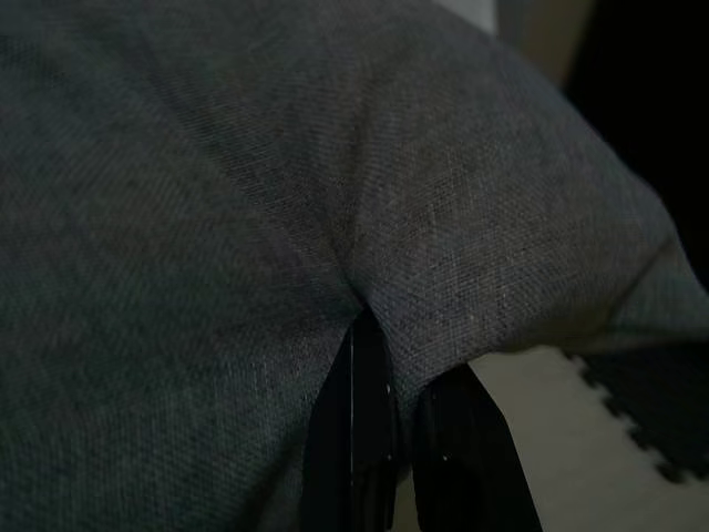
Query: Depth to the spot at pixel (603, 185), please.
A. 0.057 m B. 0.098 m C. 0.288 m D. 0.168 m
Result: B.
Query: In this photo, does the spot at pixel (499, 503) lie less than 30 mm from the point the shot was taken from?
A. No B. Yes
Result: A.
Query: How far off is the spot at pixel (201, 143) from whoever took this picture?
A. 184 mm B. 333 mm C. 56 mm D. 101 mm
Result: D.
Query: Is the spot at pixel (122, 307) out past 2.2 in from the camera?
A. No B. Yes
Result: B.
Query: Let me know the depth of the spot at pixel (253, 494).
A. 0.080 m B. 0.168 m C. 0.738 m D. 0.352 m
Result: A.
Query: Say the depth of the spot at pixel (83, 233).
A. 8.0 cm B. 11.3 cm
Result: A.
